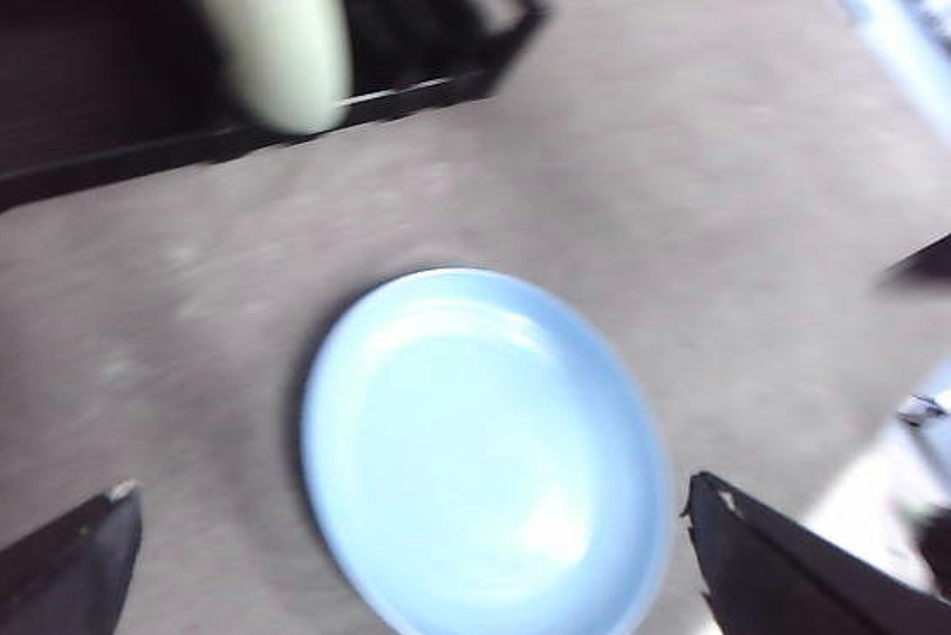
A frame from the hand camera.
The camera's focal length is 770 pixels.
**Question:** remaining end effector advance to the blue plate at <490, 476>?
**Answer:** Around 23.8 centimeters forward.

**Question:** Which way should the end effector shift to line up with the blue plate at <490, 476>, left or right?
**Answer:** For the blue plate at <490, 476>, it's right.

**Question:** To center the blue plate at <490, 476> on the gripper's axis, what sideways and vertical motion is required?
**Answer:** It's 3.6 centimeters right and 14.6 centimeters down.

